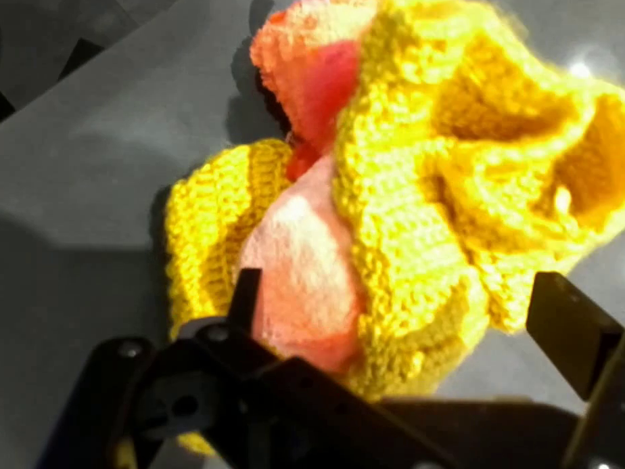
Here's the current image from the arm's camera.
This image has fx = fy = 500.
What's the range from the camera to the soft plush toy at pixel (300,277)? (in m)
Somewhere near 0.170 m.
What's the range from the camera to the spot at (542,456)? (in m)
Somewhere near 0.083 m.
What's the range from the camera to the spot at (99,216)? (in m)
Somewhere near 0.242 m.
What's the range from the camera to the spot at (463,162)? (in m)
Somewhere near 0.165 m.
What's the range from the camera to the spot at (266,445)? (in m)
Somewhere near 0.097 m.
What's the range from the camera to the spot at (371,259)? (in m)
Somewhere near 0.162 m.
